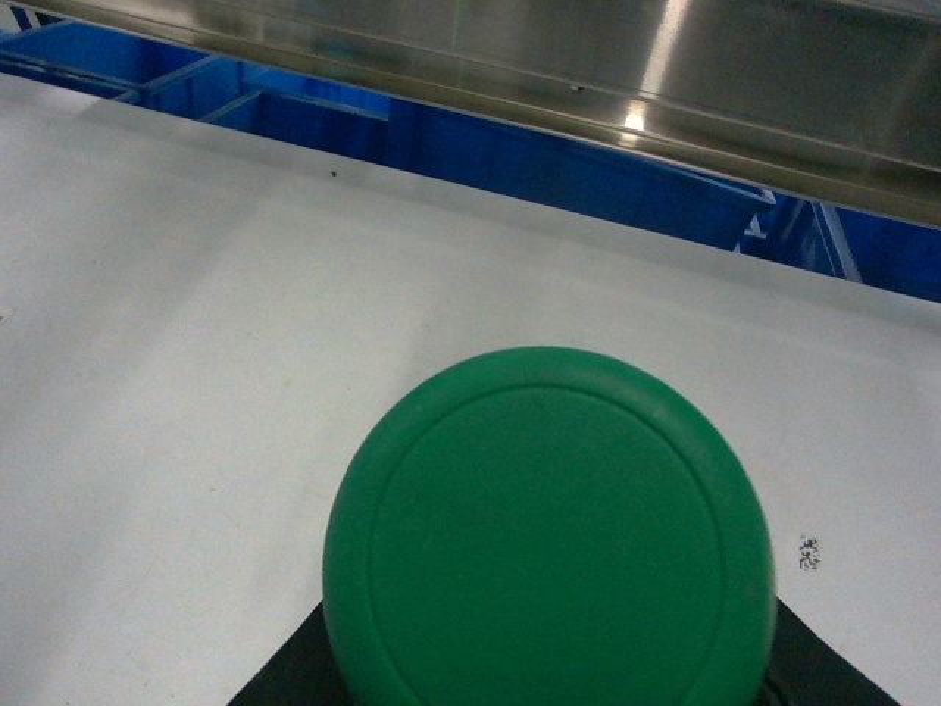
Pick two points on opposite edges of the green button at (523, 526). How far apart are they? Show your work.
Physical span: about 4.9 cm
Endpoints: (328, 526), (766, 526)
Span in pixels = 766 - 328 = 438 px
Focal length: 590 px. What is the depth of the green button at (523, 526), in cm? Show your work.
Distance = focal length * physical span / span in pixels = 590 * 4.9 / 438 = 6.6 cm
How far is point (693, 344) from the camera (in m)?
0.386
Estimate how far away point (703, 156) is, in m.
0.371
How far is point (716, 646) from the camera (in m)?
0.060
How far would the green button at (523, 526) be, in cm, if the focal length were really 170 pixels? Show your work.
Distance = focal length * physical span / span in pixels = 170 * 4.9 / 438 = 1.9 cm
